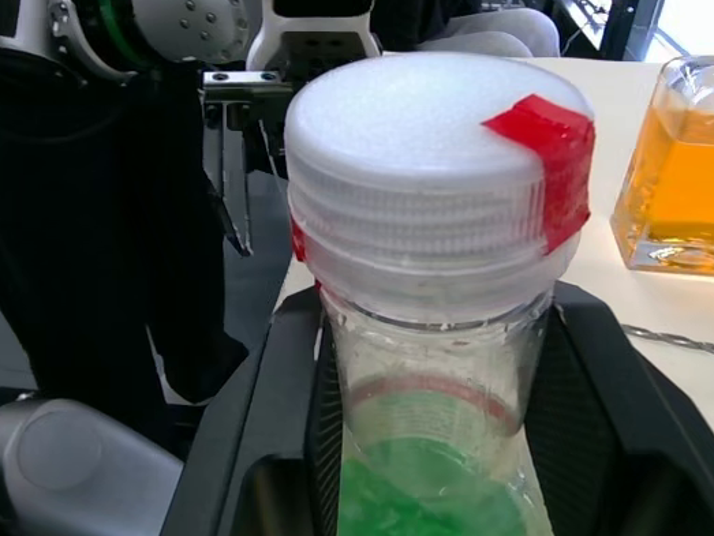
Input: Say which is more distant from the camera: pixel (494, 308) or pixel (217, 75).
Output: Pixel (217, 75).
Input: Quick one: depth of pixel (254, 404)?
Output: 6.3 cm.
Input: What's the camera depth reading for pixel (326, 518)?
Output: 6.7 cm.
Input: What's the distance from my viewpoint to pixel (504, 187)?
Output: 5.6 cm.
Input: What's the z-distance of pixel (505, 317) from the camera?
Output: 6.6 cm.
